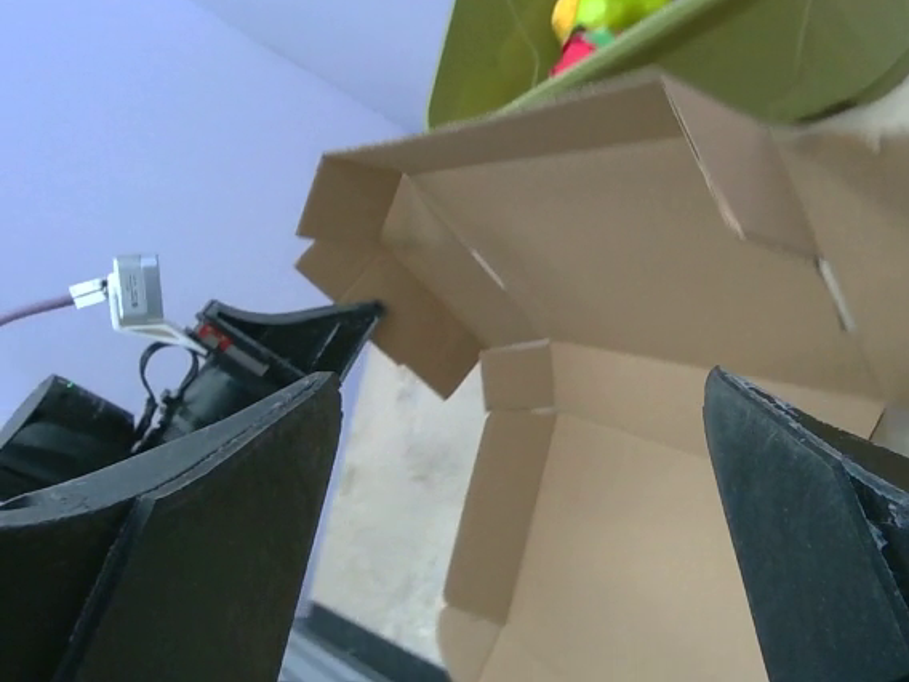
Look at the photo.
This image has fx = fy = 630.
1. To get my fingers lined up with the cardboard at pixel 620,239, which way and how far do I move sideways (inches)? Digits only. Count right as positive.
+2.1
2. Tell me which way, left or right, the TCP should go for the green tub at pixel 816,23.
right
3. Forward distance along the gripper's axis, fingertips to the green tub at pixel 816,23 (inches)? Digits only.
10.4
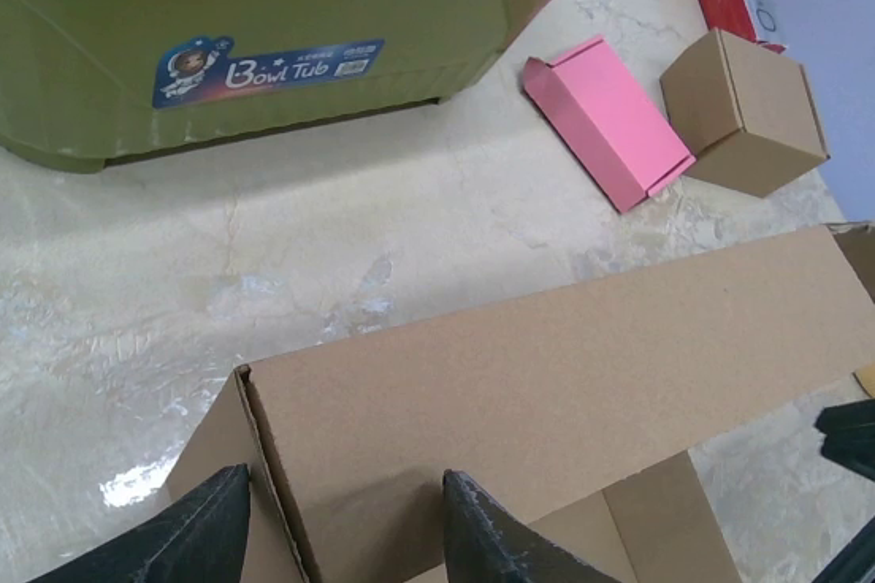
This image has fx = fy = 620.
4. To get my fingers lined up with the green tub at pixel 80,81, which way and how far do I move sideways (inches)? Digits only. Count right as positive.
-4.4
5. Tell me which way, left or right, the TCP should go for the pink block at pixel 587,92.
right
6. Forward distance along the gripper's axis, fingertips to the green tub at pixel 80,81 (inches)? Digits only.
6.9
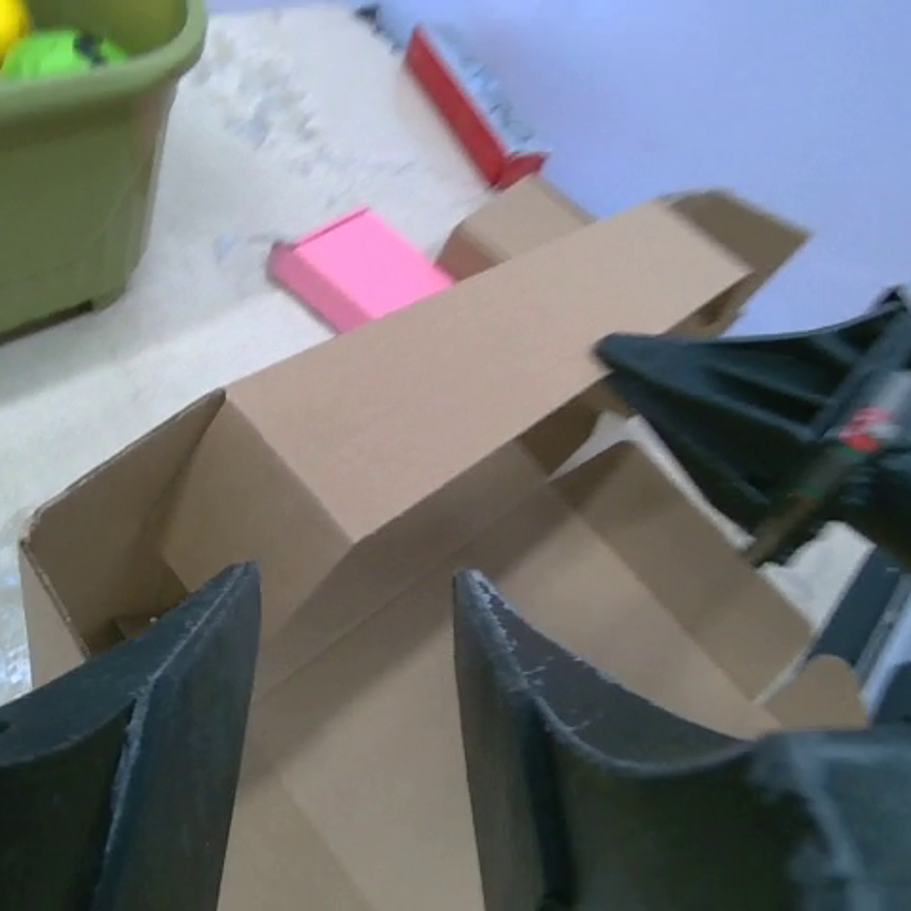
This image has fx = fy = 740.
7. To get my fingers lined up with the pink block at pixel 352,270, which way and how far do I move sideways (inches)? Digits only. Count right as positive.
-0.7
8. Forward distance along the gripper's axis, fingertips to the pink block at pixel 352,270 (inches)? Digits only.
13.4
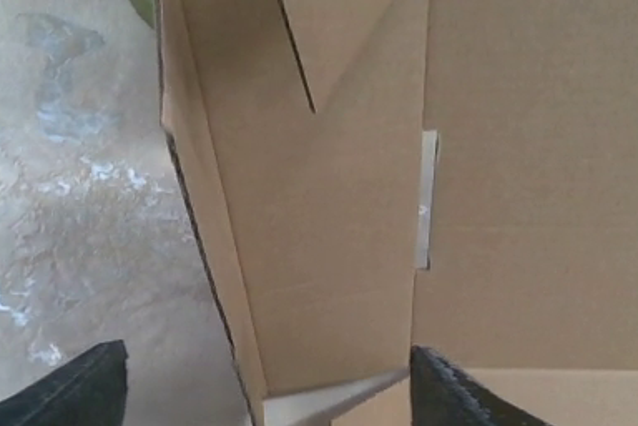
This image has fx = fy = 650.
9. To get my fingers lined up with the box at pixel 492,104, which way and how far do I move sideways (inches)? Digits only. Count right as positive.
+2.4
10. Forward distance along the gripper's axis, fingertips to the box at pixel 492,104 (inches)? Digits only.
2.8
